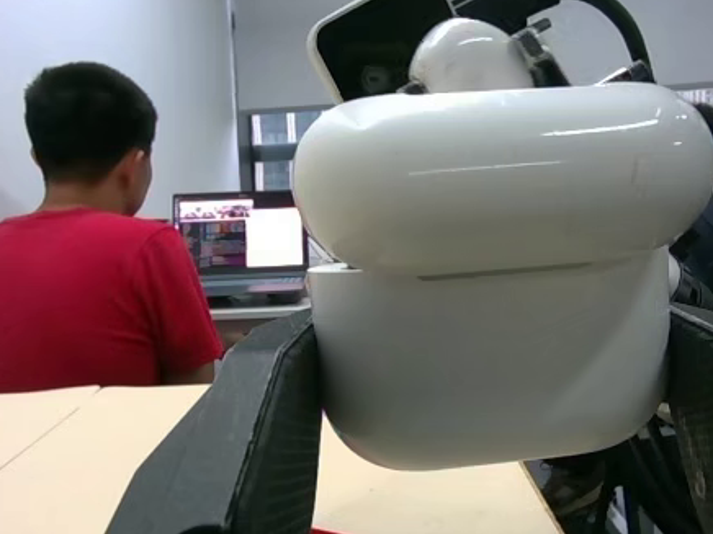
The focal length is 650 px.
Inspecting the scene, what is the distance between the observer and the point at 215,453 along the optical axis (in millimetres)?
64

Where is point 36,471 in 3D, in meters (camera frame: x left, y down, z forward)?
(0.230, 0.148, 0.482)

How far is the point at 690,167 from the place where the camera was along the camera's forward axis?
7.5cm

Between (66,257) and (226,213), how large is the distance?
0.508 m

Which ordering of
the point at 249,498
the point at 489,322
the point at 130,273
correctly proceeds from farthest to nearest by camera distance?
1. the point at 130,273
2. the point at 489,322
3. the point at 249,498

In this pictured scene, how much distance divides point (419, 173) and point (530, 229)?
0.015 meters

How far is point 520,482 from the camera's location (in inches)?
15.81

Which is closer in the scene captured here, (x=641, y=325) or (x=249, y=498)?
(x=249, y=498)

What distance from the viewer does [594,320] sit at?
0.084m

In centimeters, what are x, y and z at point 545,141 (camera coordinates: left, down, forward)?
(-2.2, -1.5, 7.4)

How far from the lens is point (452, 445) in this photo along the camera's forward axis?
0.290 ft

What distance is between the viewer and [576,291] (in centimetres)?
8.3

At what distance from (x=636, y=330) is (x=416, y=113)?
42 millimetres

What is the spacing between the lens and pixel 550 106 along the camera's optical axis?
0.076 meters

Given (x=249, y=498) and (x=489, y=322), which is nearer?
(x=249, y=498)

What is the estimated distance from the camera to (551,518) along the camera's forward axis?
356 mm

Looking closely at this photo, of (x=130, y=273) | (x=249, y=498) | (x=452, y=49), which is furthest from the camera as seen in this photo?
(x=130, y=273)

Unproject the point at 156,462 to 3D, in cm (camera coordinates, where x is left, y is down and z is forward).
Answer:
(2.0, 1.9, 6.5)

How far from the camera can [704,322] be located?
8.1 cm

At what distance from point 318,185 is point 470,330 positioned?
0.091ft

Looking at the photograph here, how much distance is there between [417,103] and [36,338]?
3.075 ft

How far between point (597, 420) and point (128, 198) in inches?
38.89

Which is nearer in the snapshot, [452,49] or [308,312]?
[308,312]
